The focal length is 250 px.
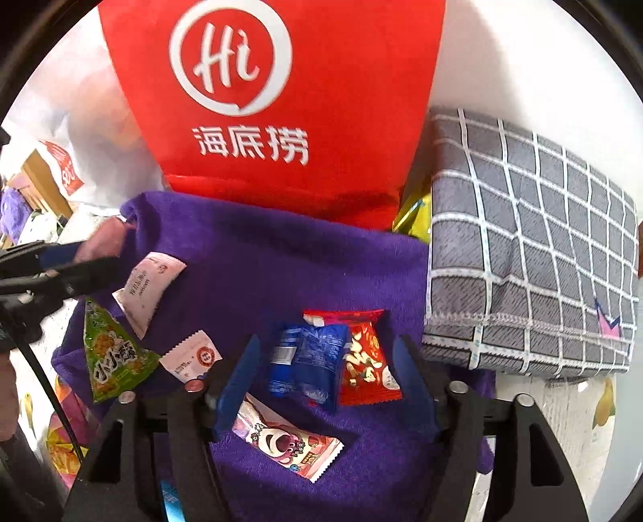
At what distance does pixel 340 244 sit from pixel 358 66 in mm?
120

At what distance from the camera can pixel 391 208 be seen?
17.4cm

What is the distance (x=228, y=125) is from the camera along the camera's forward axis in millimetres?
134

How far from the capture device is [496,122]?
166 mm

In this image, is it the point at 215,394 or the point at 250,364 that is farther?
the point at 250,364

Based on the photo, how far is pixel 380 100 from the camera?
10.1 centimetres

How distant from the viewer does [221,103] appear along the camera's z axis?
0.387 feet

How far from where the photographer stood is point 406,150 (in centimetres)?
12.7

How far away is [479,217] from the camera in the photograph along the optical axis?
143mm

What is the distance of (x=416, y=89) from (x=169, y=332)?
23.3 centimetres

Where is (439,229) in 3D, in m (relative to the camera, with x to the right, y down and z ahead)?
(0.074, -0.029, 0.150)

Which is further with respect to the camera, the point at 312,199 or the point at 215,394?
the point at 312,199

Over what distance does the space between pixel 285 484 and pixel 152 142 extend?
0.943ft

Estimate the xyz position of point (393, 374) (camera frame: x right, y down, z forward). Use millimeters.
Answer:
(41, 62, 140)

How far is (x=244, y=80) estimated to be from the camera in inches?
3.99

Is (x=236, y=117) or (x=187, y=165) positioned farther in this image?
(x=187, y=165)

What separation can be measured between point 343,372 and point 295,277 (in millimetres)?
83

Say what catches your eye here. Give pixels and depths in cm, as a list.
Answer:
- red packet (365,361): 14.0 cm
- pink bear packet (285,441): 11.6 cm
- blue packet (305,357): 13.5 cm
